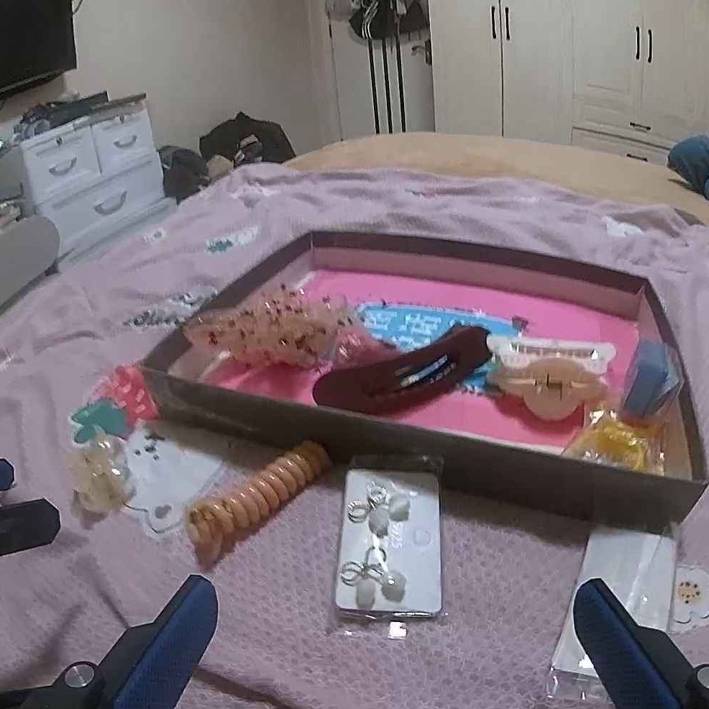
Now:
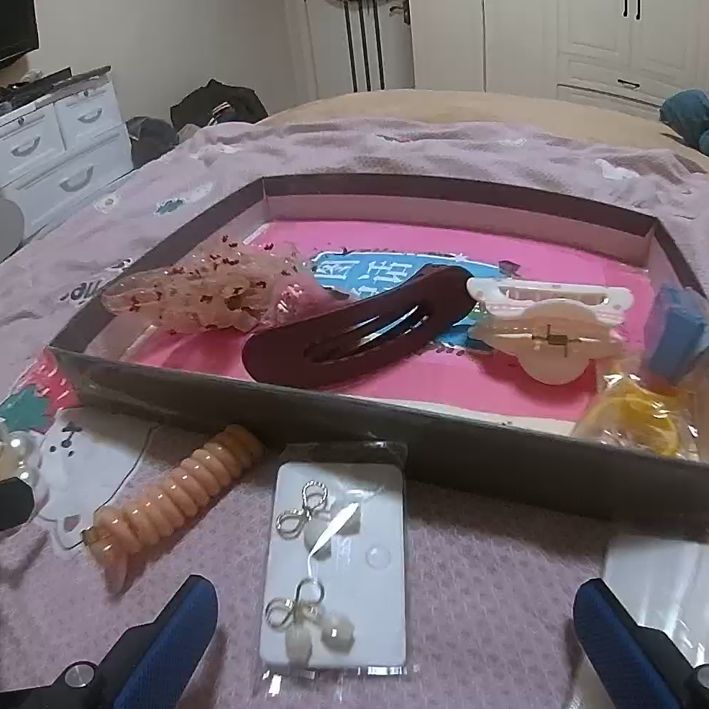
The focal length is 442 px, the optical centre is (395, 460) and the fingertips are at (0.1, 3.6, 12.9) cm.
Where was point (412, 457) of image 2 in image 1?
[446, 468]
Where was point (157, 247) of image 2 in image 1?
[225, 289]
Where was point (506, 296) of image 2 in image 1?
[516, 351]
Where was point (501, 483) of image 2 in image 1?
[509, 488]
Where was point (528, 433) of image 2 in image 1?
[530, 452]
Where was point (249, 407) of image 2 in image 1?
[319, 427]
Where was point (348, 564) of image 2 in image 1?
[399, 541]
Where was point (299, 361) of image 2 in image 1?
[358, 395]
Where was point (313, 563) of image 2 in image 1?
[376, 539]
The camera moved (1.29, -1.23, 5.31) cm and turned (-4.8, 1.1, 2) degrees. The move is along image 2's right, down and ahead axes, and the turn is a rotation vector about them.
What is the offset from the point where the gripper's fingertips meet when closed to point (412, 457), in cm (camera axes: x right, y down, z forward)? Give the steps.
Match in image 1: (446, 468)
Lens distortion: small
Without the rotation = (446, 468) rotated by (4.8, -1.1, -2) degrees = (437, 429)
Disparity in y = 429 - 457 = -28 px
Pixels from centre = 429 - 460 = -31 px
Depth = (focal length · move down - pixels from centre · move ahead) / disparity = (442 · (-1.23) - (-31) · 5.31) / (-28) = (-543.66 - (-164.61)) / (-28) = -379.05 / (-28) = 13.5 cm
Right of the camera = (x - centre x) · depth / focal length = (412 - 395) · 13.5 / 442 = 0.5 cm
Down from the camera = (y - centre y) · depth / focal length = (457 - 460) · 13.5 / 442 = -0.1 cm
From the fingertips = (right, down, depth) - fingertips = (0.5, -0.1, 13.5) - (0.1, 3.6, 12.9) = (0.4, -3.7, 0.6) cm
Would the fingertips close on that exact spot? no
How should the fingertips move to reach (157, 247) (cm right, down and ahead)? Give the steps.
Match in image 1: (225, 289)
Lens distortion: too large to triangulate
Depth by eye ≈ 21.8 cm
Right of the camera ≈ -14.5 cm
Down from the camera ≈ -13.0 cm
From the fingertips = (right, down, depth) - fingertips = (-14.5, -13.0, 21.8) - (0.1, 3.6, 12.9) = (-14.6, -16.6, 8.9) cm
Would the fingertips close on that exact spot? no
